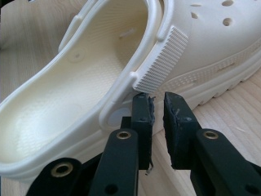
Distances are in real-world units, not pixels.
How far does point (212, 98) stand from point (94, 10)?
126mm

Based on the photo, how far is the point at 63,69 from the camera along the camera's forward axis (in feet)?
0.571

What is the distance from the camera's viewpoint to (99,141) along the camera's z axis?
11.5 cm

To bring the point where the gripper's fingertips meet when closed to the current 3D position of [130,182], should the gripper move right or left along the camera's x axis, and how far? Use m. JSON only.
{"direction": "left", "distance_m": 0.016}

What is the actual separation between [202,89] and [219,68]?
0.068 ft

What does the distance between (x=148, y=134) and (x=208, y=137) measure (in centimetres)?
2.4

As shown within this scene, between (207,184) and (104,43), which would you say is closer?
(207,184)

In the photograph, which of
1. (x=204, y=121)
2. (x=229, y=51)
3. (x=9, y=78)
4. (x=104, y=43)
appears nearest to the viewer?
(x=229, y=51)

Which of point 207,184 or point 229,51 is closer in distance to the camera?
point 207,184

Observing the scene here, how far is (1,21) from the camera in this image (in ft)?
1.107

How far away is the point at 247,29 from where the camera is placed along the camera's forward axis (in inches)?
4.27

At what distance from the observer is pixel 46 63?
0.242 metres

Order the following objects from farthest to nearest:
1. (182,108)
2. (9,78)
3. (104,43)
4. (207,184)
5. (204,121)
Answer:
(9,78) → (104,43) → (204,121) → (182,108) → (207,184)

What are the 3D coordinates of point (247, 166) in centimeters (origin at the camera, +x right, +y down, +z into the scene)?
(3.6, 2.1, 5.1)

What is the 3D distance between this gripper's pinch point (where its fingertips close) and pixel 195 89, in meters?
0.039

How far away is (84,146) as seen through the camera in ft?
0.363

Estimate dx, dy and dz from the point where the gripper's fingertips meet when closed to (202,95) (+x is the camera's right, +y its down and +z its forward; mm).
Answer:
(42, -8, 31)

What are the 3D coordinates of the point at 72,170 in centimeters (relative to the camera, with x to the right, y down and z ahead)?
(-1.8, 2.3, 5.7)

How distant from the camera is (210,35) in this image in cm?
9.7

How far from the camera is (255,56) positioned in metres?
0.140

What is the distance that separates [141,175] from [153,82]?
0.280ft

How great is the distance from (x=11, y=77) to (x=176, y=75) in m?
0.235

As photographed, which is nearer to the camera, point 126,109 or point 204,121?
point 126,109

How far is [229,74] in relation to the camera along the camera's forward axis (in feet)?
0.454

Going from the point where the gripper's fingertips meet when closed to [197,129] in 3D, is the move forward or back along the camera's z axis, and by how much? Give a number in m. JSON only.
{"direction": "back", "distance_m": 0.039}

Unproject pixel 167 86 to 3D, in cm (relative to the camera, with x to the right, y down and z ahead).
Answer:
(2.3, -0.7, 11.0)

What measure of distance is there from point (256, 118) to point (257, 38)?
0.210 feet
